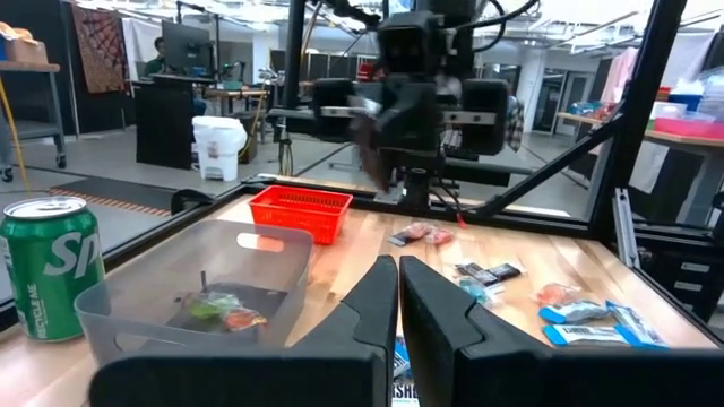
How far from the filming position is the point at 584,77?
13.748 ft

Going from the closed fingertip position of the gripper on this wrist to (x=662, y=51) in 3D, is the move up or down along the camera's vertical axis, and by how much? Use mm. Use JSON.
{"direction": "up", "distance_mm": 273}

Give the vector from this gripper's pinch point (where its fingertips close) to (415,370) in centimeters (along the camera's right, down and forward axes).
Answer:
(0.2, 1.9, -2.4)

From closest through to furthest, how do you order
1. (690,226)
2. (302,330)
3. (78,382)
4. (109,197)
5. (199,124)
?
(78,382) → (302,330) → (690,226) → (109,197) → (199,124)

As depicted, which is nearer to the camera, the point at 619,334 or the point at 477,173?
the point at 619,334

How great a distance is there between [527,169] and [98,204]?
3.252 meters

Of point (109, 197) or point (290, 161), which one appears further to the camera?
point (109, 197)

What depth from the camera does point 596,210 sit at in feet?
2.260

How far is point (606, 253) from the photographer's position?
64.6cm

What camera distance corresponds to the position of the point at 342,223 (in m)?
0.621

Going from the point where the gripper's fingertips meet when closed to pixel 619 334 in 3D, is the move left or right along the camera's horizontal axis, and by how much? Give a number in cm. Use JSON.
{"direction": "right", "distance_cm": 27.2}

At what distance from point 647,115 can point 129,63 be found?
5.992 m

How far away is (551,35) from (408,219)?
181.69 inches

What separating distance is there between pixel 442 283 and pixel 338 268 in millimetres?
437

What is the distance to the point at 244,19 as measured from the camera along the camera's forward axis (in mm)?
4504

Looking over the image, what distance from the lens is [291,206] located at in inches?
26.21

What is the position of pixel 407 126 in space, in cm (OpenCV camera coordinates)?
(3.6, -6.8, 30.8)

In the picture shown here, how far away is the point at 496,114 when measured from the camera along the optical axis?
12.07 inches

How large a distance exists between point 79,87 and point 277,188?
5295 mm

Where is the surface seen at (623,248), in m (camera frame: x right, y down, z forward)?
(0.443, 0.070, 0.621)

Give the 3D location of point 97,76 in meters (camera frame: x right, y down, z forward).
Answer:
(-3.446, -1.686, 4.673)

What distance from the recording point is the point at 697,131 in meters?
1.694

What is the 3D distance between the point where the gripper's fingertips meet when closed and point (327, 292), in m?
0.358

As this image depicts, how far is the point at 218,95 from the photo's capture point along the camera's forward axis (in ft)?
13.981

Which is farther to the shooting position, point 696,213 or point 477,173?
point 696,213

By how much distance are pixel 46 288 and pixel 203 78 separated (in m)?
4.293

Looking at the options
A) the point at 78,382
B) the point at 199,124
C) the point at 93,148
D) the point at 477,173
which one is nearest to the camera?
the point at 78,382
